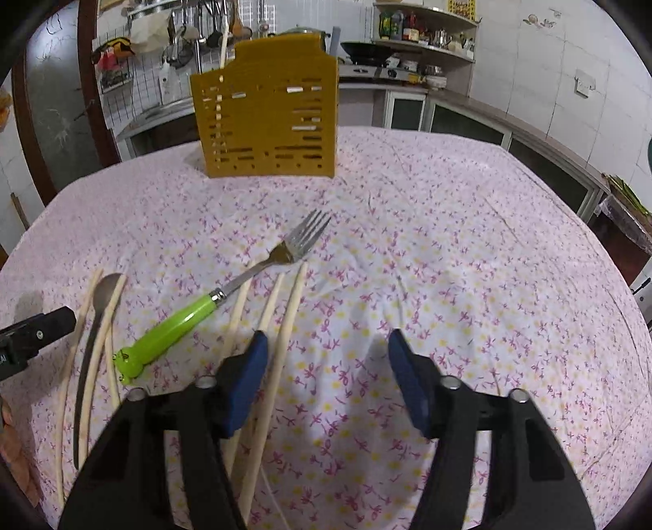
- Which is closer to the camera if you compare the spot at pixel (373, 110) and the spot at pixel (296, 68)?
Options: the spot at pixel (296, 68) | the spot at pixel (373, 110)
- the spot at pixel (296, 68)
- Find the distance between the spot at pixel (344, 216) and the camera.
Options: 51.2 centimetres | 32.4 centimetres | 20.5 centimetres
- 20.5 centimetres
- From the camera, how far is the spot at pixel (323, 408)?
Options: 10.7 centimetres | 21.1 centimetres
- 10.7 centimetres
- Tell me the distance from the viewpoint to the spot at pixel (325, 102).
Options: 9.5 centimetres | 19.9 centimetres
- 19.9 centimetres
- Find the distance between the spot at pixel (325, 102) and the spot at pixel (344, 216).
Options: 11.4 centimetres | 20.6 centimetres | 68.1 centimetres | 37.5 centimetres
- 11.4 centimetres
